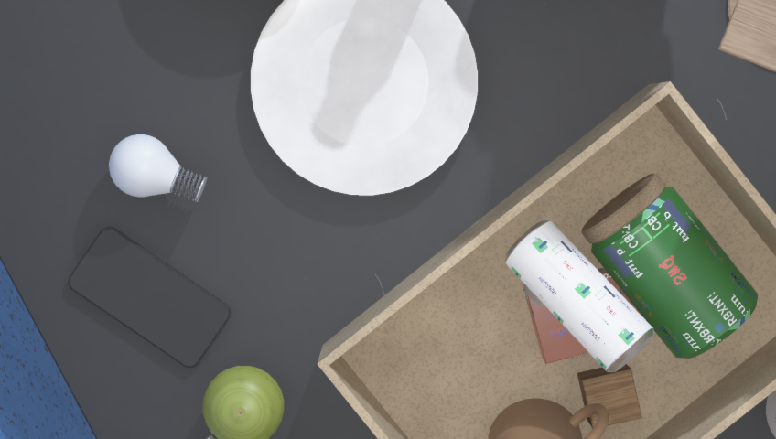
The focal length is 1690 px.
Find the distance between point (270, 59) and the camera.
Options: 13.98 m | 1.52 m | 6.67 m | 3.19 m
1.52 m
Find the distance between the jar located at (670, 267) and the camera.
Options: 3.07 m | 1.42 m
1.42 m
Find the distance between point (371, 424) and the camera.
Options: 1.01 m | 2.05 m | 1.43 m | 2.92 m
1.43 m
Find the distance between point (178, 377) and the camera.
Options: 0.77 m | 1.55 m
1.55 m
